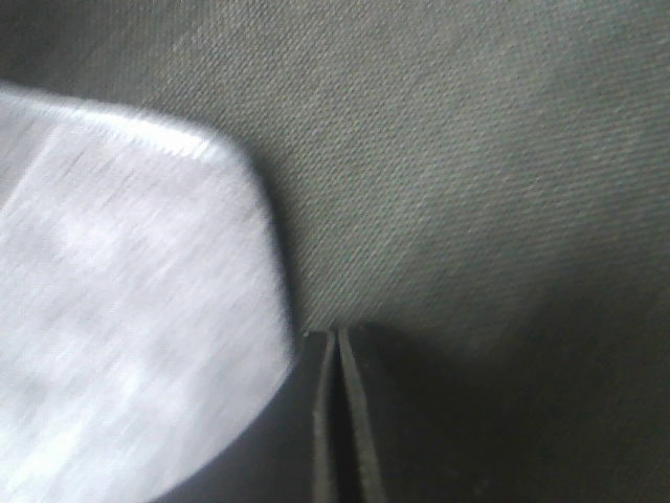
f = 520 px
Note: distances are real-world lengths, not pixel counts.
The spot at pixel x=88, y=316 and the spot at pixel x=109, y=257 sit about 0.6 inches from each other.
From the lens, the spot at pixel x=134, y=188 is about 5.0 inches away.
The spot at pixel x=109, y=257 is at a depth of 5.0 inches.
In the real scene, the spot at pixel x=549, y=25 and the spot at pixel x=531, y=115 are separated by 0.8 inches, point to point.
